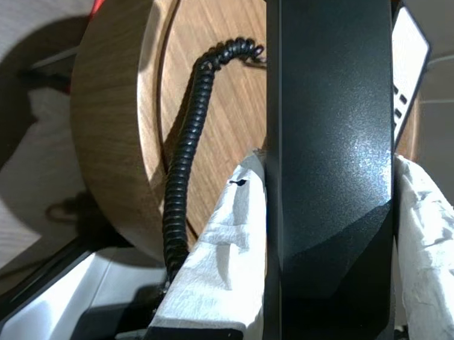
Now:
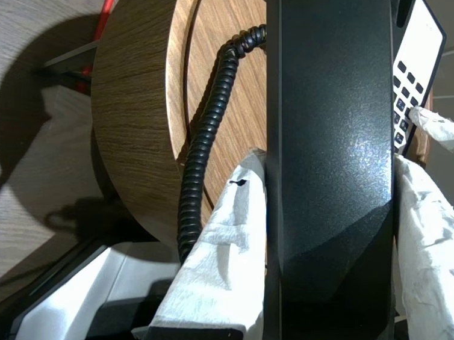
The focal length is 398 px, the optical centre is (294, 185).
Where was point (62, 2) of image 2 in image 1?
[50, 3]
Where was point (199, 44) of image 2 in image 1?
[173, 58]
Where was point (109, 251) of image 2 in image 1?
[93, 256]
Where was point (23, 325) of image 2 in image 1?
[4, 331]
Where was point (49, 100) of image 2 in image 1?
[36, 102]
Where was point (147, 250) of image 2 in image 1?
[133, 255]
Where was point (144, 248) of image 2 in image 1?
[129, 253]
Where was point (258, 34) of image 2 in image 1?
[233, 47]
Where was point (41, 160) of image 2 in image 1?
[28, 163]
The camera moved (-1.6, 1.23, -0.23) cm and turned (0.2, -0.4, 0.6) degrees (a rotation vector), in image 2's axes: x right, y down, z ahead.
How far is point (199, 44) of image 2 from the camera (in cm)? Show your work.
Match in image 1: (173, 58)
Lens distortion: small
Corrected for the turn = (173, 58) rotated by (-0.2, 0.4, -0.6) degrees = (175, 61)
Parallax in x = 175 - 199 = -24 px
Pixels from centre = 175 - 294 = -119 px
Depth = (focal length * move right - pixels from centre * move ahead) / parallax = (398 * (-1.6) - (-119) * (-0.23)) / (-24) = (-636.8 - 27.37) / (-24) = -664.17 / (-24) = 27.7 cm
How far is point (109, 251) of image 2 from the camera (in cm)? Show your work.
Match in image 1: (93, 256)
Lens distortion: small
Corrected for the turn = (93, 256) rotated by (-0.2, 0.4, -0.6) degrees = (97, 259)
Parallax in x = 97 - 109 = -12 px
Pixels from centre = 97 - 294 = -197 px
Depth = (focal length * move right - pixels from centre * move ahead) / parallax = (398 * (-1.6) - (-197) * (-0.23)) / (-12) = (-636.8 - 45.31) / (-12) = -682.11 / (-12) = 56.8 cm
